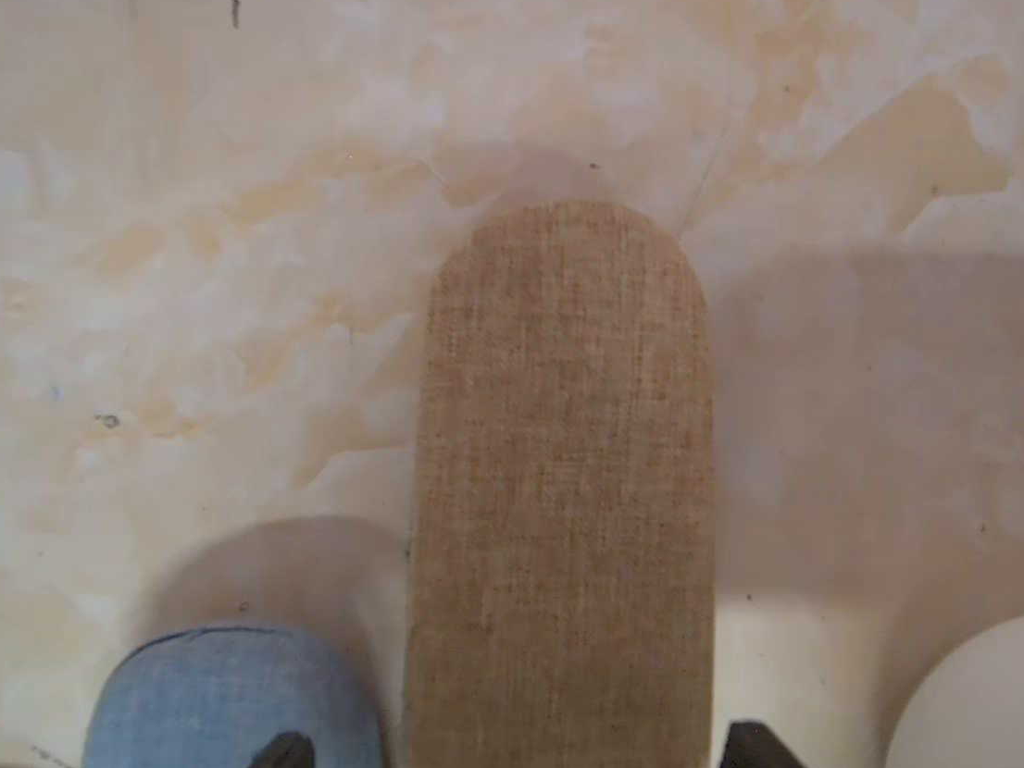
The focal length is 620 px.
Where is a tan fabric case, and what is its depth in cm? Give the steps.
Pixel: (566, 461)
Endpoints: (407, 595), (713, 603)
Apparent span = sqrt((713 - 407)**2 + (603 - 595)**2) = 306 px
Physical span ~ 5.9 cm
Distance = focal length * physical span / apparent span = 620 * 5.9 / 306 = 12.0 cm
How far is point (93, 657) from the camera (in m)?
0.145
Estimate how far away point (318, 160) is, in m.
0.149
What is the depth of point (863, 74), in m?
0.147
